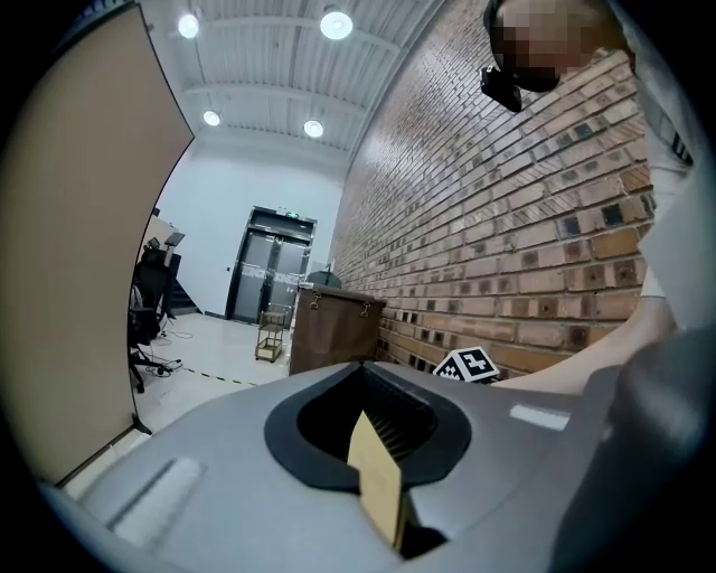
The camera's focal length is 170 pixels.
Operator: Tell me the distance between the camera and pixel [473, 331]. Answer in m.
Robot: Roughly 0.4 m
Operator: Does pixel [251, 242] fall at a range of less than 7.1 m from the camera? (Y/N)
Robot: Y
Operator: For my depth test, please say which of pixel [282, 350] and pixel [367, 198] is the farther object.
Robot: Pixel [282, 350]
